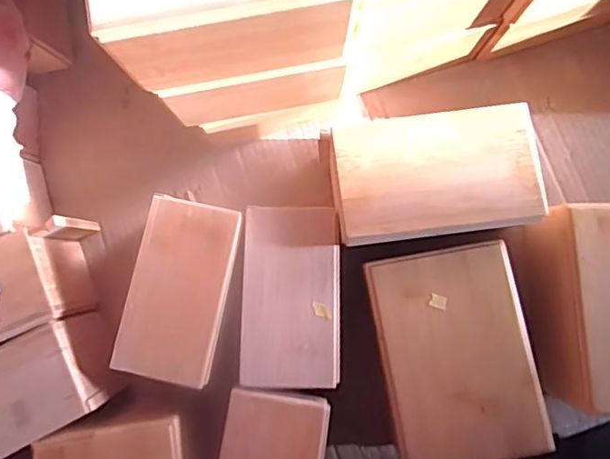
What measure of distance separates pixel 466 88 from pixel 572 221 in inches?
7.30

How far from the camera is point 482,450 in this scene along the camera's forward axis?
459mm

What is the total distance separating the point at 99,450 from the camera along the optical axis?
471 mm

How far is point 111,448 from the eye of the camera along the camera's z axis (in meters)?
0.47

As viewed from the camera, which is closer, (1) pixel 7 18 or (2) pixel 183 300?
(1) pixel 7 18

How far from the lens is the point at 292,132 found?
57.4cm

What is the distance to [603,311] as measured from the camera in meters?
0.46

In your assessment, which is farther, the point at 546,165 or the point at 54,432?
the point at 546,165

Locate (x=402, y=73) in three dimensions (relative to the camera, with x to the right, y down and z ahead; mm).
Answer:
(100, -160, 543)

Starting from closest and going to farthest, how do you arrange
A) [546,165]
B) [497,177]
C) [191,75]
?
[191,75] < [497,177] < [546,165]

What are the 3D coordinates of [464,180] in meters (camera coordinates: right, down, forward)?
(0.130, -0.042, 0.448)

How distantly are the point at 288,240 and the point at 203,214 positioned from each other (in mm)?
75

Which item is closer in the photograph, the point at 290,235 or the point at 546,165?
the point at 290,235

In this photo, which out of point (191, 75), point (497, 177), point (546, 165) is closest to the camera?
point (191, 75)

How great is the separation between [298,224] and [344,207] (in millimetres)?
44

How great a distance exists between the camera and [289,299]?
46.7cm

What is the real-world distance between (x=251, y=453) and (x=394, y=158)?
0.26 metres

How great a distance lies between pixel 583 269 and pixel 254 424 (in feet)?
0.97

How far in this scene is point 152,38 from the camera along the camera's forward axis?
286 mm

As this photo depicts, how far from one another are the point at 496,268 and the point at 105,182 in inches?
15.72

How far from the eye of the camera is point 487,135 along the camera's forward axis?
1.471 feet

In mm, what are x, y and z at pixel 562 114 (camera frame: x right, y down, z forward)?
(275, -125, 573)

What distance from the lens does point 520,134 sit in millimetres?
451
